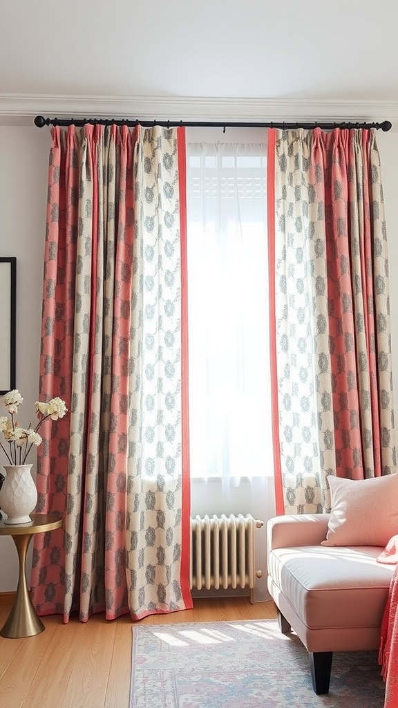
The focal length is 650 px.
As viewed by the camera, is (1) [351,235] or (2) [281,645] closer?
(2) [281,645]

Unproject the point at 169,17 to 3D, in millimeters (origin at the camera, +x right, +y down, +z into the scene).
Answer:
(-134, -1535, 2951)

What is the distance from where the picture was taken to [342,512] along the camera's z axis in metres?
3.16

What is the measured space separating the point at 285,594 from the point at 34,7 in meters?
2.83

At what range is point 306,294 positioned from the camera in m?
3.86

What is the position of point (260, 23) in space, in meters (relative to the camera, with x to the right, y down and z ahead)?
(0.29, -1.54, 3.02)

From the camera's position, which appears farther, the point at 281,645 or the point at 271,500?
the point at 271,500

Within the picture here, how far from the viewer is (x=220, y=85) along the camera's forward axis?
3643 mm

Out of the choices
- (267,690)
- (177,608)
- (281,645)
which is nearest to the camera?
(267,690)

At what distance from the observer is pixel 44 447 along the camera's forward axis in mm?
3594

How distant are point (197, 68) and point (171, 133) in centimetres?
46

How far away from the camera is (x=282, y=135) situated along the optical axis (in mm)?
3887

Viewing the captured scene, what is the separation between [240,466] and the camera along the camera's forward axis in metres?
3.83

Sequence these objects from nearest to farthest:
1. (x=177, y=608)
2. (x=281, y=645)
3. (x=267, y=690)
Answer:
(x=267, y=690)
(x=281, y=645)
(x=177, y=608)

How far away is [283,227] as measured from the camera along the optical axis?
12.7 feet

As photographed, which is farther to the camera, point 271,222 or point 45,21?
point 271,222

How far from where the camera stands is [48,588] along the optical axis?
3.60 metres

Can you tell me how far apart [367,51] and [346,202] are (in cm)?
83

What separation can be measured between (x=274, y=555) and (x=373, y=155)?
2.38 meters

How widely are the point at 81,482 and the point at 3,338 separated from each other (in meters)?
0.98

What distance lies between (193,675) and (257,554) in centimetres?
114

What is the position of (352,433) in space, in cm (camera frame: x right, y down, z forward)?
(87, 45, 367)

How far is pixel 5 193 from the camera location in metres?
3.87
